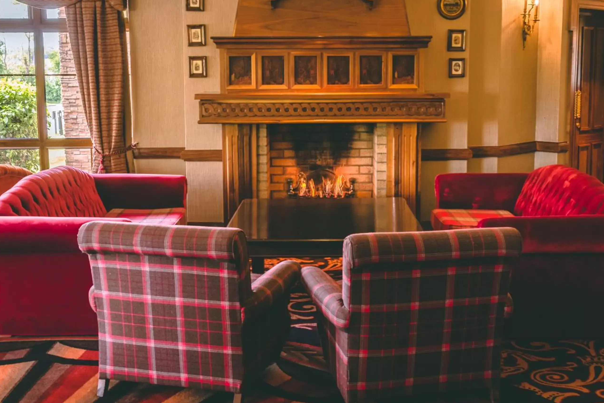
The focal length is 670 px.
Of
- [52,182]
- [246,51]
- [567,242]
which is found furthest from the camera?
[246,51]

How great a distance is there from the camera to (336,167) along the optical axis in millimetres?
6314

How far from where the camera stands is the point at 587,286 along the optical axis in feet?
11.6

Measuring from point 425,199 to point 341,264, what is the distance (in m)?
1.61

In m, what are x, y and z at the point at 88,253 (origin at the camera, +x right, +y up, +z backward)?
(-0.88, -0.21, -2.75)

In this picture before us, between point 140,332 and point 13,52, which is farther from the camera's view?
point 13,52

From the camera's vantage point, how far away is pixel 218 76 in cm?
627

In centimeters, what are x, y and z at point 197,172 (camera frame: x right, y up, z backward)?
(-100, 28, -637)

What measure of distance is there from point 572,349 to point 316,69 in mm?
3316

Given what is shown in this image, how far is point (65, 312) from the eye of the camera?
12.1 feet

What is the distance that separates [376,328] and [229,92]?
365 cm

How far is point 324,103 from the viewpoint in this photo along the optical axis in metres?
5.78

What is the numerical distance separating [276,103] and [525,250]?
2892 mm

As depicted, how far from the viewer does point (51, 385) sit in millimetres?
3163

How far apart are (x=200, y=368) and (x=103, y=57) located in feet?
14.0

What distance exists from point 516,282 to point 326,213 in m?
1.44

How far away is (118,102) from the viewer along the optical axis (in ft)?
20.9

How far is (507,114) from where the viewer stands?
6528mm

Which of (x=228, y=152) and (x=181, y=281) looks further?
(x=228, y=152)

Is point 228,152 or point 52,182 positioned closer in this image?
point 52,182

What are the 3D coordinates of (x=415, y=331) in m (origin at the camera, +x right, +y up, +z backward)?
(0.45, -0.52, -2.67)

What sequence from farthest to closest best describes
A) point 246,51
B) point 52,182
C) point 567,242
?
point 246,51 > point 52,182 > point 567,242

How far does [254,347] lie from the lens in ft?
9.50
